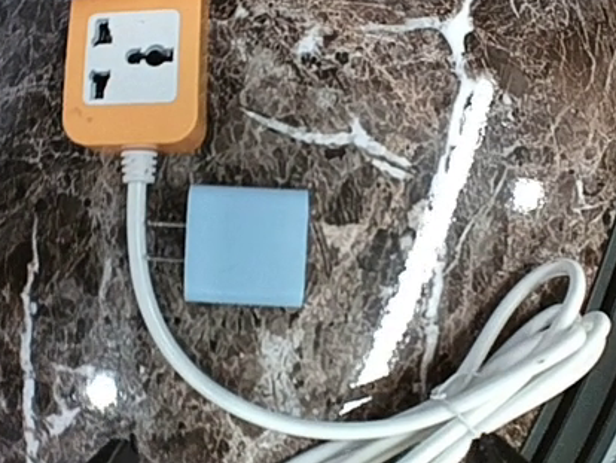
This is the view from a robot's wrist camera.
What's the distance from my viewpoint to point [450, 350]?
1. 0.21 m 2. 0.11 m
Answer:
1.
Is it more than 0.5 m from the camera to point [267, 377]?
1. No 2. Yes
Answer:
1.
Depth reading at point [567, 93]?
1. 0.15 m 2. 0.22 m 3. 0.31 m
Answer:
2.
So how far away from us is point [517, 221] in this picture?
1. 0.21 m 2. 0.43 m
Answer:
1.
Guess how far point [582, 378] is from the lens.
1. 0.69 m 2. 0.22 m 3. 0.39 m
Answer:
2.
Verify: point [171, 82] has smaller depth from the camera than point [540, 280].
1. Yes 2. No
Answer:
1.
